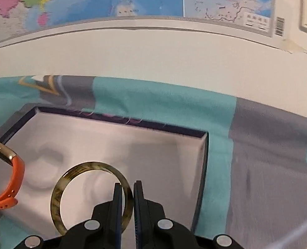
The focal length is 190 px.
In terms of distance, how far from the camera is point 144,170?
226 millimetres

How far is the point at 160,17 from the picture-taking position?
0.259 meters

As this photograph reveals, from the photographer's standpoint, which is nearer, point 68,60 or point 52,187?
point 52,187

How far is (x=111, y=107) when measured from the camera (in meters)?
0.355

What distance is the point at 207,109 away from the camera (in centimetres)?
29.9

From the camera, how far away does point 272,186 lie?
20.2cm

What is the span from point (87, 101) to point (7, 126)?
0.576ft

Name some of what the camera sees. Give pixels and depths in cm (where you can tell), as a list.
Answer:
- box (156, 150): 25.2 cm
- tortoiseshell bangle (75, 171)
- watch (0, 196): 10.4 cm

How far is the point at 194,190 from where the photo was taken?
203mm

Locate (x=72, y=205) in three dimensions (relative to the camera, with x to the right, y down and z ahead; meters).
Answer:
(-0.089, 0.090, 0.184)

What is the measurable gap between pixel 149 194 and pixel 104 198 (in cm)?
5.0

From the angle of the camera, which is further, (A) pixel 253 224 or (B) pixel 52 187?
(B) pixel 52 187

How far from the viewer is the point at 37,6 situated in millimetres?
285

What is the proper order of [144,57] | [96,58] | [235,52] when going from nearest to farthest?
[235,52] < [144,57] < [96,58]

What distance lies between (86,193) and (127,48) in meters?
0.237

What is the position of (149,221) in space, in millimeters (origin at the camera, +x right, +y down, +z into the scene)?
(-1, 45, 81)

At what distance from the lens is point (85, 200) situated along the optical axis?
19.1cm

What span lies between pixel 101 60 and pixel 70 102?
12.5cm
